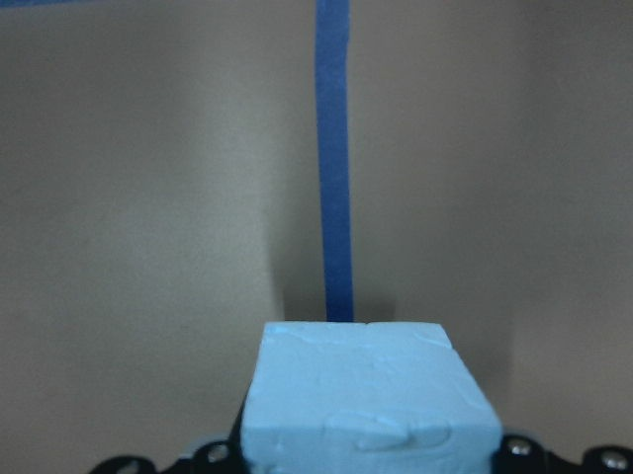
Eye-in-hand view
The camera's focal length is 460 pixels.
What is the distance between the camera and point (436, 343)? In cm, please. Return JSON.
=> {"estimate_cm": 14.8}
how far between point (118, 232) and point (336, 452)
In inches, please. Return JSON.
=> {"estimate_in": 4.2}
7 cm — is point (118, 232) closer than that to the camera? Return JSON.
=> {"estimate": false}
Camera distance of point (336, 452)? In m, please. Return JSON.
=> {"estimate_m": 0.108}
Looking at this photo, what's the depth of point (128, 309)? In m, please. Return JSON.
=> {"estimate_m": 0.173}
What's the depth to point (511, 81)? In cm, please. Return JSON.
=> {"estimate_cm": 14.4}
